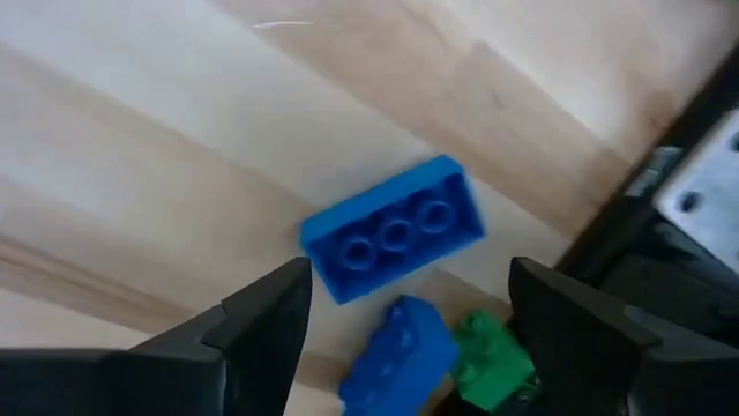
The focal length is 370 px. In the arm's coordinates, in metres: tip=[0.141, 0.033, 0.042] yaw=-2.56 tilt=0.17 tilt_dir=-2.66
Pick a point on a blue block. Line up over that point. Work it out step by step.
Blue block: at (409, 221)
Where the gripper would land: (385, 223)
Error right in the picture: about 0.009 m
Error up in the picture: about 0.000 m
Picture right, in the arm's axes = (cos(yaw), sin(yaw)) = (cos(-2.56), sin(-2.56)) = (-0.836, -0.549)
Picture up, in the arm's axes = (-sin(yaw), cos(yaw)) = (0.549, -0.836)
Move = error right * picture right + error up * picture up = 0.009 * (-0.836, -0.549) + 0.000 * (0.549, -0.836) = (-0.008, -0.005) m
New position = tip + move = (0.141, 0.033) + (-0.008, -0.005) = (0.133, 0.028) m
Length of the move = sqrt((-0.008)^2 + (-0.005)^2) = 0.009 m
Already lined up (within 0.02 m)? 0.009 < 0.02, so yes
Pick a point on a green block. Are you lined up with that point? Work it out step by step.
Green block: at (493, 368)
Where the gripper would land: (385, 223)
Error right in the picture: about 0.045 m
Error up in the picture: about -0.066 m
Picture right, in the arm's axes = (cos(yaw), sin(yaw)) = (cos(-2.56), sin(-2.56)) = (-0.836, -0.549)
Picture up, in the arm's axes = (-sin(yaw), cos(yaw)) = (0.549, -0.836)
Move = error right * picture right + error up * picture up = 0.045 * (-0.836, -0.549) + (-0.066) * (0.549, -0.836) = (-0.074, 0.030) m
New position = tip + move = (0.141, 0.033) + (-0.074, 0.030) = (0.067, 0.063) m
Length of the move = sqrt((-0.074)^2 + 0.030^2) = 0.080 m
Lined up (within 0.02 m)? 0.080 >= 0.02, so no
